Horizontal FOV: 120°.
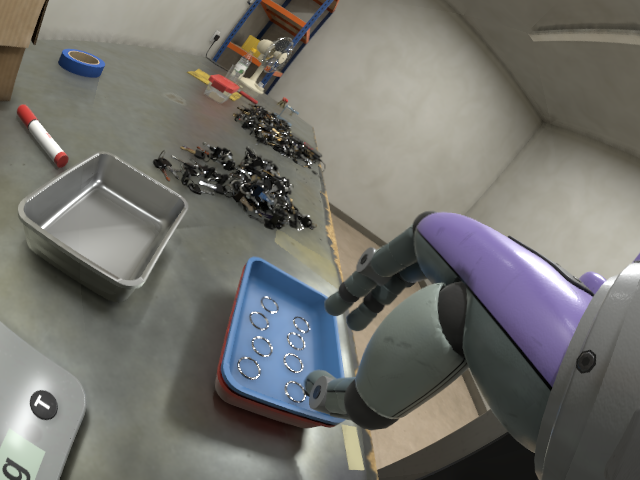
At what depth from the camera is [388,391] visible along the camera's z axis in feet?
0.271

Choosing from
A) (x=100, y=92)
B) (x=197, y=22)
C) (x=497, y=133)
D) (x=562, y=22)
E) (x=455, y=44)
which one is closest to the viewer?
(x=100, y=92)

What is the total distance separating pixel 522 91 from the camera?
2.872m

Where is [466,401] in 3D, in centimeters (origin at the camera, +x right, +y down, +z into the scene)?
(124.3, 137.0, 214.7)

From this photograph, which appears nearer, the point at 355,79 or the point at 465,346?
the point at 465,346

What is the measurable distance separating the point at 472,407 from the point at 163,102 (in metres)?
2.863

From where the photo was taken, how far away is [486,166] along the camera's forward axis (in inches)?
132.17

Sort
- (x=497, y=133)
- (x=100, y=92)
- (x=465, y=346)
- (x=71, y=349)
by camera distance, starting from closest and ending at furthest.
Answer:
(x=465, y=346), (x=71, y=349), (x=100, y=92), (x=497, y=133)

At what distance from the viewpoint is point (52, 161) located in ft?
0.821

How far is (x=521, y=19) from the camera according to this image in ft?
5.714

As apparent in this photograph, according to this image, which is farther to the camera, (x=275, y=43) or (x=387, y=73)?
(x=387, y=73)

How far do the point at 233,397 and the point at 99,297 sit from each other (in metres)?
0.134

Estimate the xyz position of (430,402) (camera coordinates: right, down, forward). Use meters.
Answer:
(0.766, 1.126, 1.825)

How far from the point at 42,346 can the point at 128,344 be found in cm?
6.9

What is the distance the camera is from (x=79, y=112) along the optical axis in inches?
13.70

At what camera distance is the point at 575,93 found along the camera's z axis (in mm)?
1967

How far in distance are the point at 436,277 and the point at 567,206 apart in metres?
3.300

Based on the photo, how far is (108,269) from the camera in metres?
0.222

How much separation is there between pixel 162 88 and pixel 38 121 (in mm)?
502

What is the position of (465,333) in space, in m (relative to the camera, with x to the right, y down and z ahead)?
(0.036, 0.023, 0.068)

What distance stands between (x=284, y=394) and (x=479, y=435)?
1.688ft

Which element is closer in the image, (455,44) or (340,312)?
(340,312)

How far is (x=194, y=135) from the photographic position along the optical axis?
57.6cm
